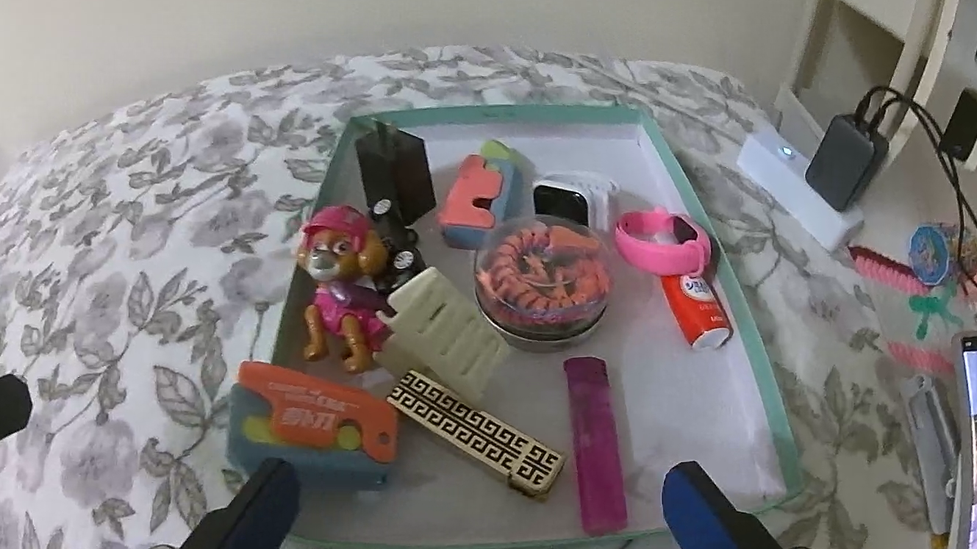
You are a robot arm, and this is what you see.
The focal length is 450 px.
**Question:** When the red tube and the gold-patterned bar are slid together sideways, which edge of the gold-patterned bar makes contact, left or right?
A: left
B: right
**Answer:** B

**Question:** Between saying the red tube is on the photo's right and saying it is on the photo's left, which is accurate, the second or the first?
A: the second
B: the first
**Answer:** B

